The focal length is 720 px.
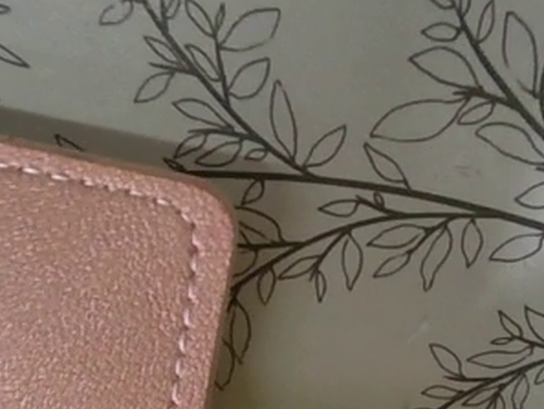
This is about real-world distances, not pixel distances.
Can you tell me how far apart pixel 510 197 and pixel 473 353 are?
19mm

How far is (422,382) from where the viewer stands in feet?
0.28

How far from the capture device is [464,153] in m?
0.08

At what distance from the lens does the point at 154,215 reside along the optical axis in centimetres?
7.8

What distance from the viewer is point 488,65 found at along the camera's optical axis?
75 millimetres

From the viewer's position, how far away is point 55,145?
80mm

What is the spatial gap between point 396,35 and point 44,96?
3.8 centimetres

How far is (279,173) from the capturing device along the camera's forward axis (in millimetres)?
80

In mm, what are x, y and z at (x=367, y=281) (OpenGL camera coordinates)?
(11, -9, -82)

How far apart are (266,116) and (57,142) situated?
24 mm

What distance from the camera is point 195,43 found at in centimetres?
7.7

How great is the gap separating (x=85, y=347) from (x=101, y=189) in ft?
0.06

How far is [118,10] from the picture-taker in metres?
0.08

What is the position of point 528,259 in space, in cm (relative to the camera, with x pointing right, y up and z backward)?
(2.8, -0.6, -7.9)

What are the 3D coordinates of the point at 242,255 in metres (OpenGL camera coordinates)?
(-0.003, -0.006, -0.083)

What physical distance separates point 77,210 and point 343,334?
0.03 meters

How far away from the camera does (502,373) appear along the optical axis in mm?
83
